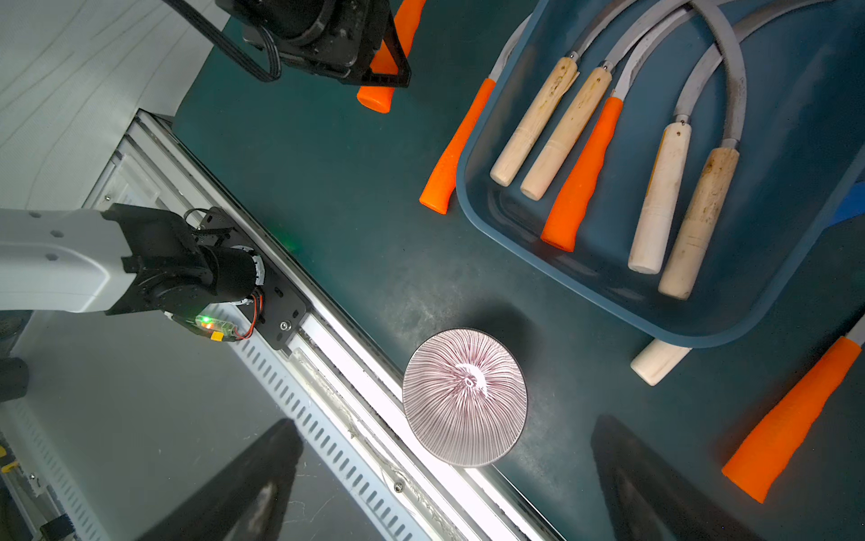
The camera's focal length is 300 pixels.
The striped bowl located at <463, 398> is approximately 0.114 meters in width.
